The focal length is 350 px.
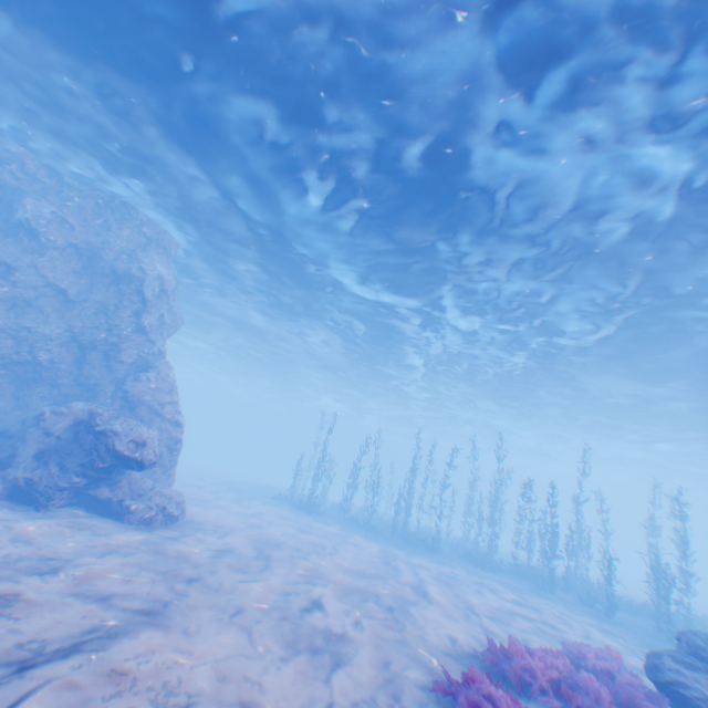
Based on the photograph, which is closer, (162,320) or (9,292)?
(9,292)

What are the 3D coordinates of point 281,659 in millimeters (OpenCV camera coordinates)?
(-1208, 5100, 5902)

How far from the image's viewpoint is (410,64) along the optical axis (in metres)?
8.70

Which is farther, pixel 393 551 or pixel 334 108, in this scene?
pixel 393 551

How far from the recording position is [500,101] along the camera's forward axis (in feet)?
29.4

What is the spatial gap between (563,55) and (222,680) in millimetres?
13224

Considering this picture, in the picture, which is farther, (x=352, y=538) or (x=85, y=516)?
(x=352, y=538)

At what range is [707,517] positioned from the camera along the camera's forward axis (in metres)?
69.3

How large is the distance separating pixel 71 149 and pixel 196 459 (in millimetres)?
42469

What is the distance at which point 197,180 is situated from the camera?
47.9ft

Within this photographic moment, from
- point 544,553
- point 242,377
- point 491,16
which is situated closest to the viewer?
point 491,16

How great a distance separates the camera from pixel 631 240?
39.4 ft

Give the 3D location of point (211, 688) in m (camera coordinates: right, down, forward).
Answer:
(-1.92, 4.52, 4.79)

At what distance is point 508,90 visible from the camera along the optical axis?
8688 millimetres

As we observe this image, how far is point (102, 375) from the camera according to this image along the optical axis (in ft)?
49.0

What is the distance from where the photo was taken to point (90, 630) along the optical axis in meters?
5.35

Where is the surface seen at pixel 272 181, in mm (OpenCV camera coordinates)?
(-3122, -6606, 13594)

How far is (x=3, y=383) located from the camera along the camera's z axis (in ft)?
44.9

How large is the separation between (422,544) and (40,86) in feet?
91.5

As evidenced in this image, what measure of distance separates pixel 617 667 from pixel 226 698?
904 cm

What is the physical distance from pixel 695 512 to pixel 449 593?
85328 mm

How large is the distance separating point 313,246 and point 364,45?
8907 mm

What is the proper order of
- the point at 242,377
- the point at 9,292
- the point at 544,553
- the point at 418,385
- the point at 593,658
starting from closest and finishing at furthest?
1. the point at 593,658
2. the point at 9,292
3. the point at 544,553
4. the point at 418,385
5. the point at 242,377
